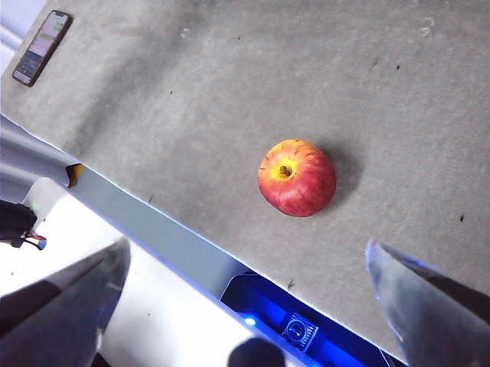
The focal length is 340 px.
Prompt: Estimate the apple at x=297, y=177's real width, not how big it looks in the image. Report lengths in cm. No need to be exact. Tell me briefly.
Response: Edge to edge, the apple at x=297, y=177 spans 7 centimeters.

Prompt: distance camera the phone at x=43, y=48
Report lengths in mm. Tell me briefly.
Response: Seen from the camera, the phone at x=43, y=48 lies at a depth of 676 millimeters.

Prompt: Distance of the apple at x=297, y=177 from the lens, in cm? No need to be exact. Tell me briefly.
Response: The apple at x=297, y=177 lies at roughly 30 centimeters from the camera.

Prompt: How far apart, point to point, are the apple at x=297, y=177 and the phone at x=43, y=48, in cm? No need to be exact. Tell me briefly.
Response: A string stretched from the apple at x=297, y=177 to the phone at x=43, y=48 would measure 64 centimeters.

